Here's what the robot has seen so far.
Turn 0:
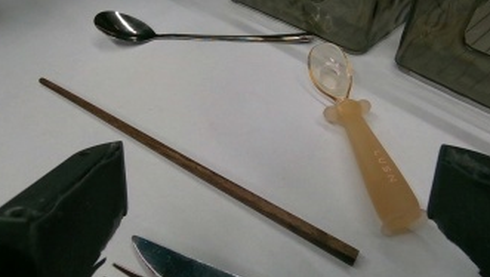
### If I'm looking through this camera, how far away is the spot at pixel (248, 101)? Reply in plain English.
Estimated at 0.211 m.

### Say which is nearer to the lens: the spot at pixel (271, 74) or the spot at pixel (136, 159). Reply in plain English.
The spot at pixel (136, 159), it seems.

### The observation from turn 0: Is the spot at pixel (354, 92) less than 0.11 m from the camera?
no

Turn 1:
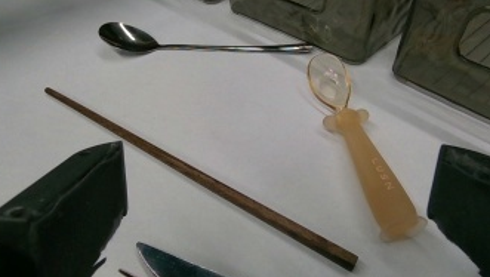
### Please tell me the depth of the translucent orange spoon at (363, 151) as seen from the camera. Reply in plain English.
I'd estimate 0.169 m.

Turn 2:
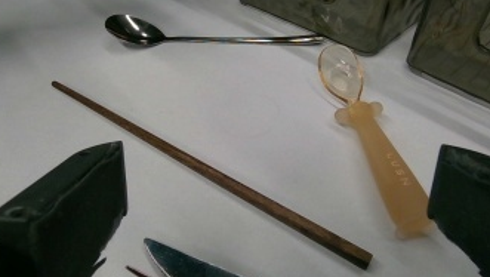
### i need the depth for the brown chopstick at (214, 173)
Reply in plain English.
The camera is 0.176 m from the brown chopstick at (214, 173).

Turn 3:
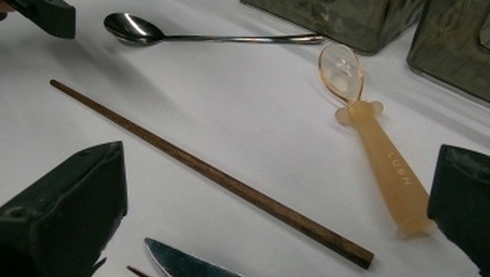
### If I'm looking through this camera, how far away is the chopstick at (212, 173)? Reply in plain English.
Its depth is about 0.175 m.

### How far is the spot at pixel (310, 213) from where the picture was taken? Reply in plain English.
Somewhere near 0.155 m.

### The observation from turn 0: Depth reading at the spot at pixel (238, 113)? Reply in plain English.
I'd estimate 0.204 m.

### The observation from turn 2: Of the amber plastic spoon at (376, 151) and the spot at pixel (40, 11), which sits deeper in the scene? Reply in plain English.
the spot at pixel (40, 11)

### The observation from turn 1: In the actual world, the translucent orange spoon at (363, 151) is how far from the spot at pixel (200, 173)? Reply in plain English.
It's about 0.089 m.

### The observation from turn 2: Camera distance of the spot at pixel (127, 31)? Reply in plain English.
Around 0.270 m.

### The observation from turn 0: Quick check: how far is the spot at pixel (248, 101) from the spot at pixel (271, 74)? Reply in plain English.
Estimated: 0.030 m.

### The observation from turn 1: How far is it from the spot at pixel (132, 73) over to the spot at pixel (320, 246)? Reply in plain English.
My estimate is 0.198 m.

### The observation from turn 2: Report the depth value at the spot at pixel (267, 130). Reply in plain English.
Roughly 0.194 m from the viewpoint.

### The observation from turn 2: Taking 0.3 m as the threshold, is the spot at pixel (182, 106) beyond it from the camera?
no

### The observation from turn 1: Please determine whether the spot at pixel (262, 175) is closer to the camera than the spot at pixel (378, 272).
no

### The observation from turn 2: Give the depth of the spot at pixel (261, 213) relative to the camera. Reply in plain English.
0.159 m.

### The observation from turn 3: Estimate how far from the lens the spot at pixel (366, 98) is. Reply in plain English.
The spot at pixel (366, 98) sits about 0.203 m away.

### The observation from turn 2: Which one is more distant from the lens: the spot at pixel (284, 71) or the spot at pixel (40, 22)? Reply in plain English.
The spot at pixel (40, 22) lies farther out.

